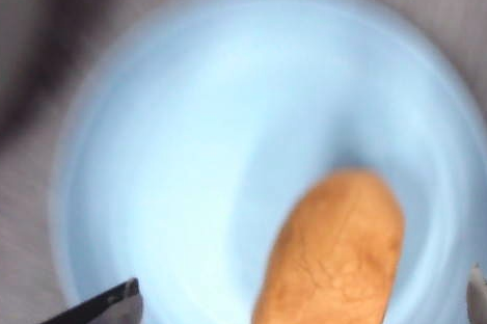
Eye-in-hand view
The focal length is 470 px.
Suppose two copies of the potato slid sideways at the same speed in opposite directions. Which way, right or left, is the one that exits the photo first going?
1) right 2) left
1

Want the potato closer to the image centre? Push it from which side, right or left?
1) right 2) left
1

